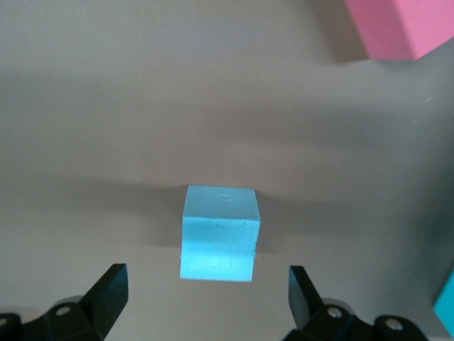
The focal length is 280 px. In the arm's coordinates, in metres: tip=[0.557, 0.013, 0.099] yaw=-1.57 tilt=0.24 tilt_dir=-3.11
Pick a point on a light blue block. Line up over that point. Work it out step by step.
Light blue block: at (443, 307)
Going straight down, the gripper lands at: (213, 229)
Error right in the image ≈ 0.252 m
Error up in the image ≈ -0.136 m
Image right, in the arm's axes = (cos(yaw), sin(yaw)) = (cos(-1.57), sin(-1.57)) = (0.001, -1.000)
Image up, in the arm's axes = (-sin(yaw), cos(yaw)) = (1.000, 0.001)
Move = error right · image right + error up · image up = 0.252 · (0.001, -1.000) + (-0.136) · (1.000, 0.001) = (-0.136, -0.252) m
New position = tip + move = (0.557, 0.013) + (-0.136, -0.252) = (0.421, -0.239) m
Length of the move = √((-0.136)² + (-0.252)²) = 0.286 m
Lined up before the move (within 0.02 m)? 0.286 ≥ 0.02, so no
